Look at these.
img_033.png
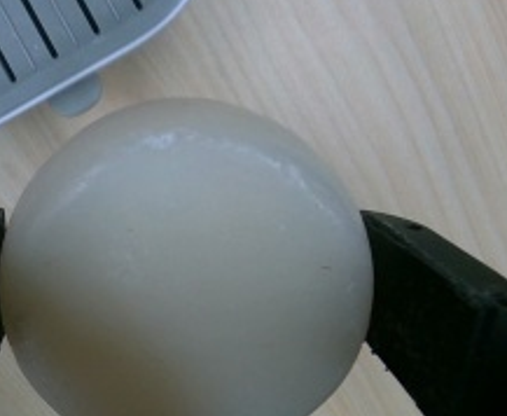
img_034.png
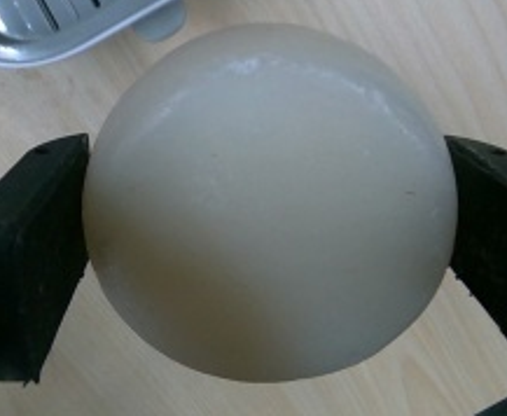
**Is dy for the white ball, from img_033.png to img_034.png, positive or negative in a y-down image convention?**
negative

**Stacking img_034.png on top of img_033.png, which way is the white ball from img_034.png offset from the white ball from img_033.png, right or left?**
right

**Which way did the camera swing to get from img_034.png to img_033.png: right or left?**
right

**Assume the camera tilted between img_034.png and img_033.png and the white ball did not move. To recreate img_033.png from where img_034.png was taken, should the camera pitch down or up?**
up

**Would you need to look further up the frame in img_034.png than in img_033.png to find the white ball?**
yes

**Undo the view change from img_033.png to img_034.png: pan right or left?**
right

